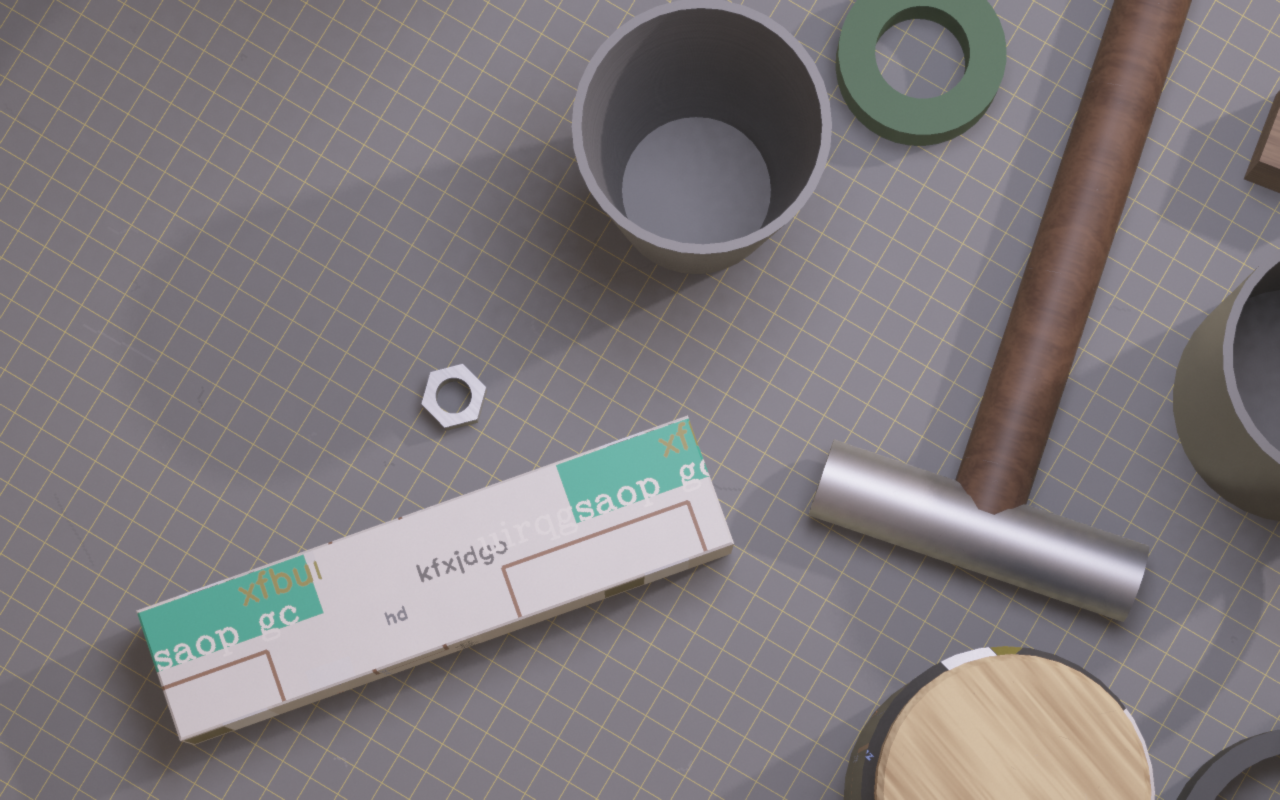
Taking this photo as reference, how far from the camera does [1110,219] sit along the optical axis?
3.901 feet

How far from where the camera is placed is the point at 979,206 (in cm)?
121.2

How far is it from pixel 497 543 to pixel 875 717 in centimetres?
13.5

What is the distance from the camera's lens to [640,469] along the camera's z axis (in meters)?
1.161

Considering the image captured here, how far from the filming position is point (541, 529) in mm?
1159

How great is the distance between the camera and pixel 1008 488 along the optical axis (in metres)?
1.174

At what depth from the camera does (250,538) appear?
1197 mm

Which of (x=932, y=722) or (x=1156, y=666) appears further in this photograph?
(x=1156, y=666)

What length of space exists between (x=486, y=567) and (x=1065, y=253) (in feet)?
0.718

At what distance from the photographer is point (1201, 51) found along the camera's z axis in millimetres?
1219

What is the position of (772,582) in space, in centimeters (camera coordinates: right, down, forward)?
(4.4, 6.1, 119.5)

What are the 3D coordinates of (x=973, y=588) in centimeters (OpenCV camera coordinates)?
(11.2, 6.3, 119.4)

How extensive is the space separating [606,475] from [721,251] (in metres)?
0.101

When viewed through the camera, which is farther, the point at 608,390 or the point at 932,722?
the point at 608,390

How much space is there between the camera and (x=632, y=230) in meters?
1.099
